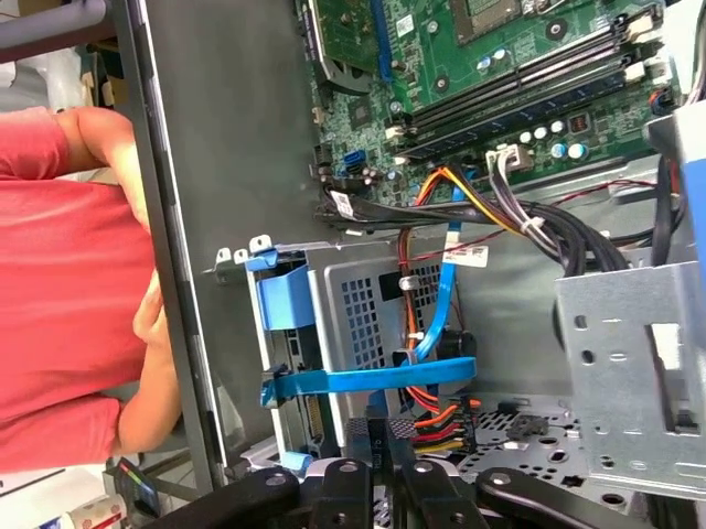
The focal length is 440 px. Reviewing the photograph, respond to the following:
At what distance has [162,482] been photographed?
1.033 meters

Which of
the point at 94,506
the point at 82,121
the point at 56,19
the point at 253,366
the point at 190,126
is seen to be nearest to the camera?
the point at 190,126

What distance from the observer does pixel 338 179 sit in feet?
1.183

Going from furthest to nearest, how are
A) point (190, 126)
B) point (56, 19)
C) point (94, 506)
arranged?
point (94, 506)
point (56, 19)
point (190, 126)

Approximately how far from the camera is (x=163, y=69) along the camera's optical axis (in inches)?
10.16

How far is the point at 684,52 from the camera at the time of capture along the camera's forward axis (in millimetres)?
216

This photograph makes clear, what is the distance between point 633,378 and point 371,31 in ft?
0.935

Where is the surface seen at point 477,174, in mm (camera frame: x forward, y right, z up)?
(268, 78, 58)

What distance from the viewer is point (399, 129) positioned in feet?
1.005

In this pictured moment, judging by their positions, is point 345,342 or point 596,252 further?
point 345,342

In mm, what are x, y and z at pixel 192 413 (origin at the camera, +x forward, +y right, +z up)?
(253, -92, -84)

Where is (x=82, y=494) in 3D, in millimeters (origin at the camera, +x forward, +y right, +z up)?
(2239, -1387, -1165)

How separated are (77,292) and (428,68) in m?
0.606

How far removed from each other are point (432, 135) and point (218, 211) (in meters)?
0.155

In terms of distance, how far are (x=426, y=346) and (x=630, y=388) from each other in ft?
0.482

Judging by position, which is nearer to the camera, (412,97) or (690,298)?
(690,298)

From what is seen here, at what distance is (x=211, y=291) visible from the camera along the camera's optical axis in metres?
0.265

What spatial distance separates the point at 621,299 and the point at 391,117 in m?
0.237

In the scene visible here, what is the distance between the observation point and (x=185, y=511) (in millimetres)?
91

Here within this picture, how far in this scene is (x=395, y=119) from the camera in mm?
308

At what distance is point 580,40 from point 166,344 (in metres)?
0.505

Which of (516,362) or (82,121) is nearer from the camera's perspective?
(516,362)

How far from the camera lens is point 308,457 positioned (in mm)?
213
